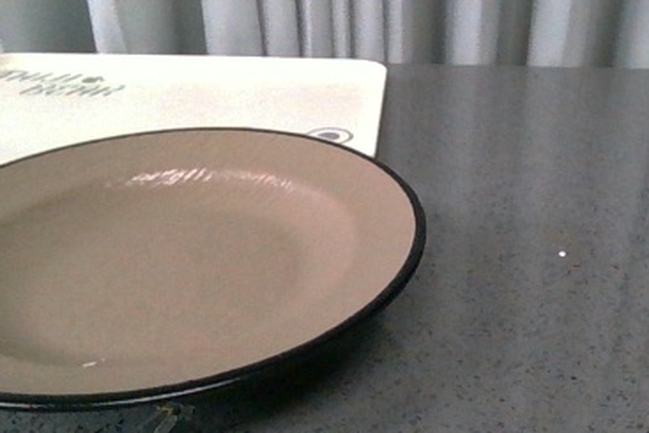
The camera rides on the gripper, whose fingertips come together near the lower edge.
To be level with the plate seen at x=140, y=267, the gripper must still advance 8.2 in.
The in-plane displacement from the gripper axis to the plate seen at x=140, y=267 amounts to 5.3 in left and 3.7 in down.
